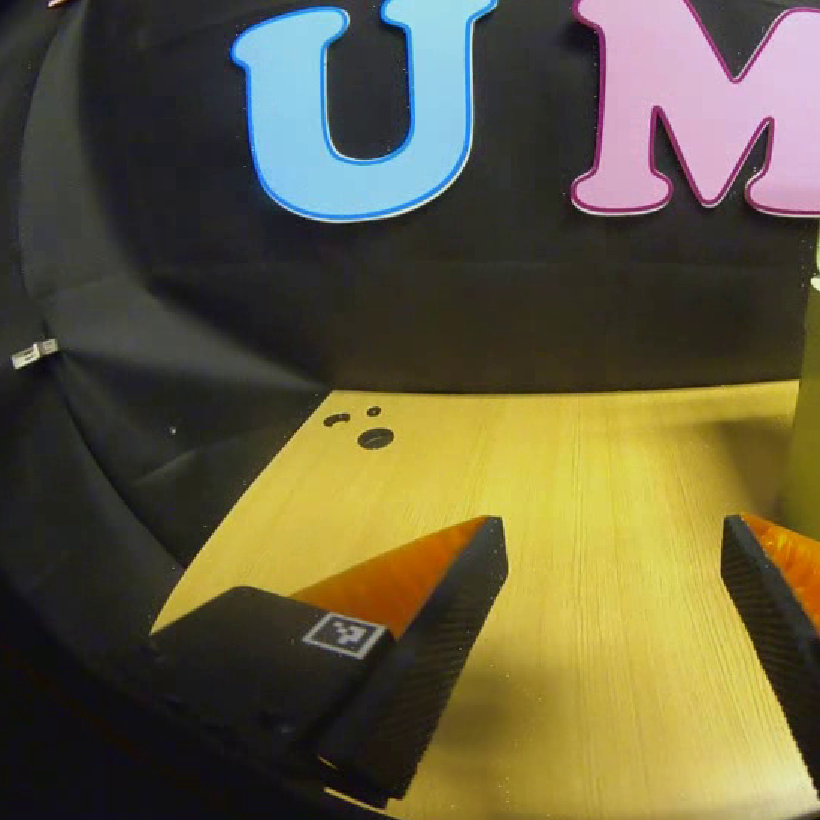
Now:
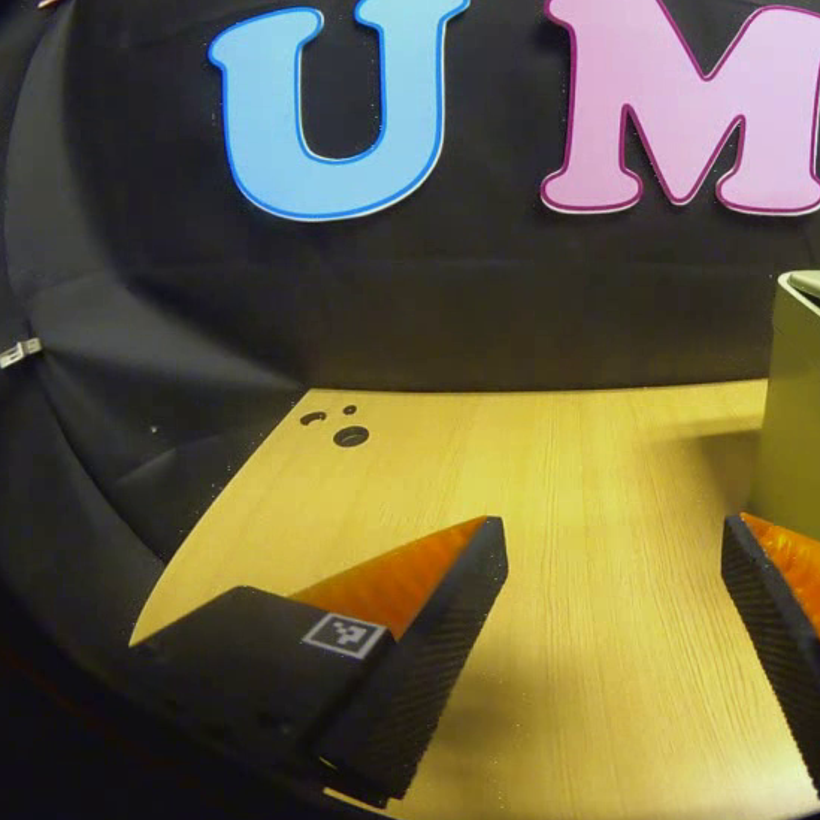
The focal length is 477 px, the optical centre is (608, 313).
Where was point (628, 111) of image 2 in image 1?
[658, 113]
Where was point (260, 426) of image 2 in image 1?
[283, 427]
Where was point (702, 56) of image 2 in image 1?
[730, 57]
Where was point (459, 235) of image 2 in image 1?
[488, 236]
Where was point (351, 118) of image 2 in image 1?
[378, 118]
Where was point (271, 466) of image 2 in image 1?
[294, 468]
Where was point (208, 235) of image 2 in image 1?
[231, 235]
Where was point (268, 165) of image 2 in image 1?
[293, 165]
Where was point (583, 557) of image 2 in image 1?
[612, 559]
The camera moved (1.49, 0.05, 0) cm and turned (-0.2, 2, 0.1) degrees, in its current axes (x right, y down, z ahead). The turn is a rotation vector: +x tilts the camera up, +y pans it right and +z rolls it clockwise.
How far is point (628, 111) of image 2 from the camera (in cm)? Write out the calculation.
Match in image 1: (658, 113)
Lens distortion: too large to triangulate
Estimated depth ≈ 46.9 cm
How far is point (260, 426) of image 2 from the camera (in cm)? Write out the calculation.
Match in image 1: (283, 427)
Lens distortion: too large to triangulate
Estimated depth ≈ 61.0 cm
